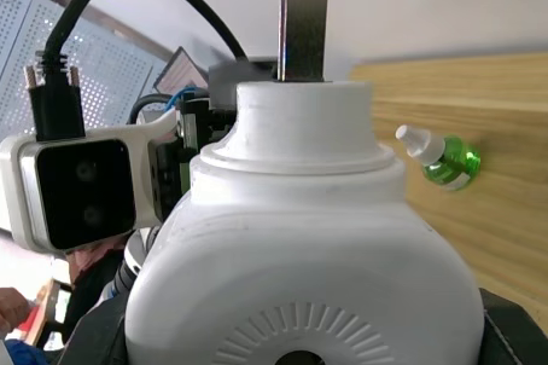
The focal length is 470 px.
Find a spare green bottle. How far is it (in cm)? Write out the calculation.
Position in the image: (441, 157)
Edge pixels: (397, 130), (474, 177)
Apparent span = √((474 − 397)² + (177 − 130)²) = 90 px
True span ≈ 7.9 cm
Distance = focal length × true span ÷ apparent span = 470 × 7.9 ÷ 90 = 41.3 cm
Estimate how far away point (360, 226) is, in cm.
6.8
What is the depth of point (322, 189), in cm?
7.0
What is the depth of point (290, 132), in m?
0.070
